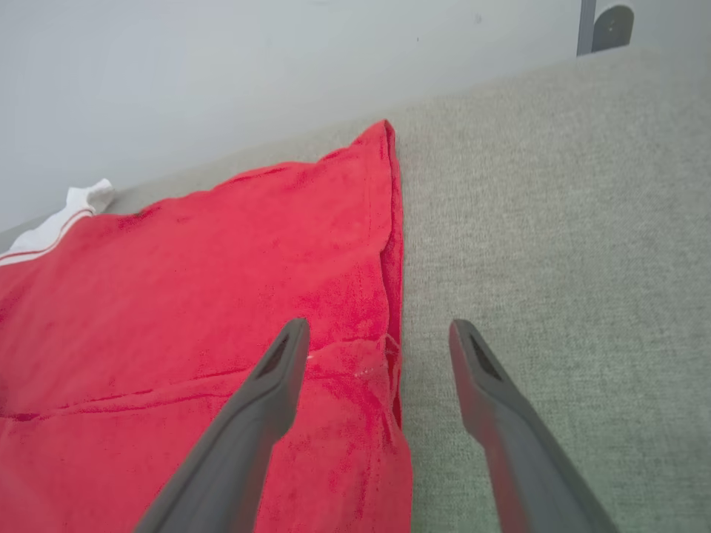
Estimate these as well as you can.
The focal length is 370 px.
How far from the camera would you say pixel <0, 32> is, in inches? A rough figure will do. Number only.

16

In terms of distance to the camera, which is greater: pixel <215, 278> or pixel <430, 402>?

pixel <215, 278>

How far back from the lens is pixel <377, 169>, in inches? A rough figure will do. Number only.

9

What's the distance to pixel <305, 468> from the camera position, in inches? A rough figure will do. Number only.

6

Tell me the distance from the camera to pixel <700, 346>. Answer in inches. A rough figure will do. Number only.

5

